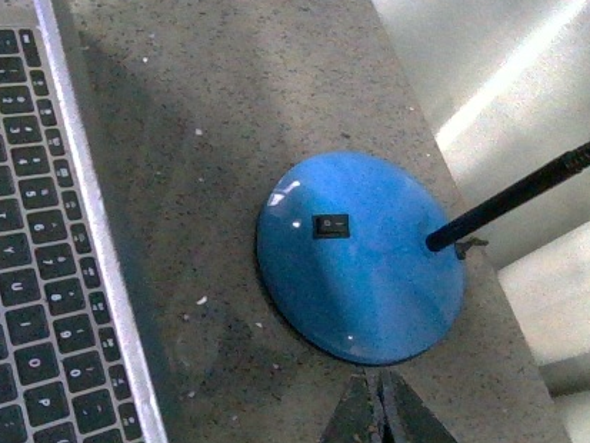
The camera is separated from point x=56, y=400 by 26 centimeters.
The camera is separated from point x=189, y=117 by 36 centimeters.
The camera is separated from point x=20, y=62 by 33 centimeters.
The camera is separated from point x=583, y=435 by 35 centimeters.
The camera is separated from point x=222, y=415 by 29 centimeters.
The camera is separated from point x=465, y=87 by 43 centimeters.
